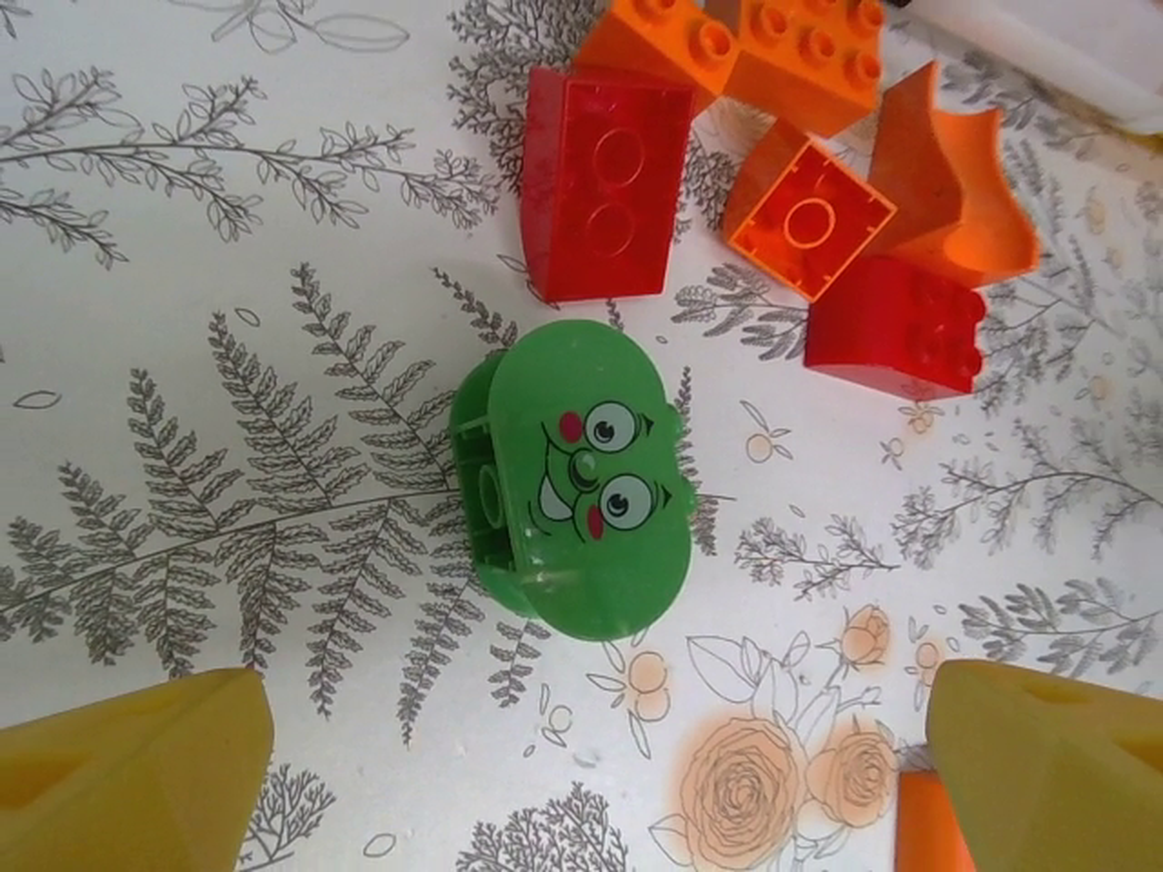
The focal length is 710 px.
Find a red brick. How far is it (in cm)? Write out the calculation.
Position in the image: (600, 182)
Endpoints: (594, 298), (612, 72)
Size in the image = sqrt((612 - 594)^2 + (298 - 72)^2) = 227 px
Physical size ≈ 4.8 cm
Distance = focal length * physical size / size in the image = 710 * 4.8 / 227 = 15.0 cm
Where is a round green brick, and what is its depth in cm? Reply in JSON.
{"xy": [573, 482], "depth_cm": 13.6}
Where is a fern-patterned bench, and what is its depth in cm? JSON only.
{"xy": [237, 364], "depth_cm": 14.2}
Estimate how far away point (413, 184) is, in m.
0.160
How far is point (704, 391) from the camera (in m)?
0.188
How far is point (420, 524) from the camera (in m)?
0.155
